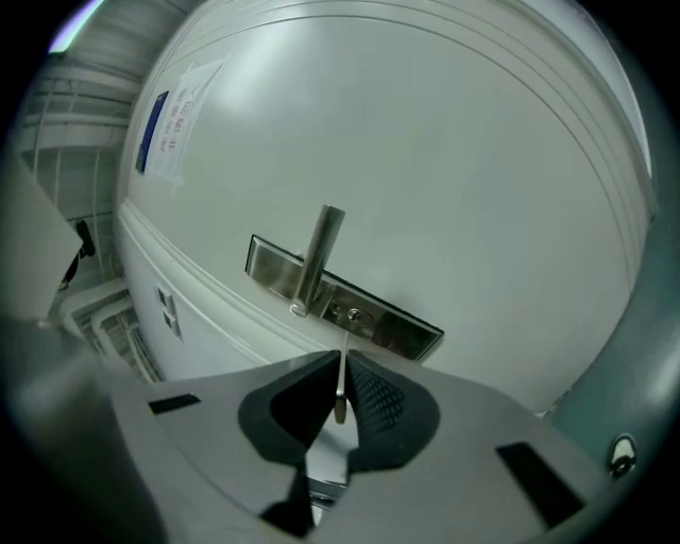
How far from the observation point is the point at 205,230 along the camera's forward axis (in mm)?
250

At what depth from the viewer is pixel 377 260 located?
20.1 cm

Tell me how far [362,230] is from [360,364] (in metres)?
0.15

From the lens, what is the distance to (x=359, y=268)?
0.683ft

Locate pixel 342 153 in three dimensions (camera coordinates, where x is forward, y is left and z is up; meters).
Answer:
(0.170, 0.000, 0.146)

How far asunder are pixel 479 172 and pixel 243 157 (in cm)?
32.9

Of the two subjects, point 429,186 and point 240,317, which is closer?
point 429,186

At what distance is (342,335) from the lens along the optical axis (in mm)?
248

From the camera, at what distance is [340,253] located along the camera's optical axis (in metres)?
0.21

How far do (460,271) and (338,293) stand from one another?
16.4 centimetres

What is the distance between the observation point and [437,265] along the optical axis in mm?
185

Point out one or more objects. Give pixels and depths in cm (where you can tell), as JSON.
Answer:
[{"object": "thin metal key", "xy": [341, 388]}, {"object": "keyhole", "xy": [356, 316], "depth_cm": 21.9}, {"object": "handle", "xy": [316, 259], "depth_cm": 14.7}, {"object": "plate", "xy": [400, 327], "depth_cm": 21.1}]

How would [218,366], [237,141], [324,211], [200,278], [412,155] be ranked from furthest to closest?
[218,366] → [200,278] → [237,141] → [412,155] → [324,211]

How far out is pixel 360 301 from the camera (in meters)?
0.21

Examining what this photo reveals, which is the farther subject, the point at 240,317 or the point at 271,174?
the point at 240,317

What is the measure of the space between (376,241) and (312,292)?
0.10 metres

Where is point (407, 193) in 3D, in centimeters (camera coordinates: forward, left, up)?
(17.0, -7.6, 9.2)

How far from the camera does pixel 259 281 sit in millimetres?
244
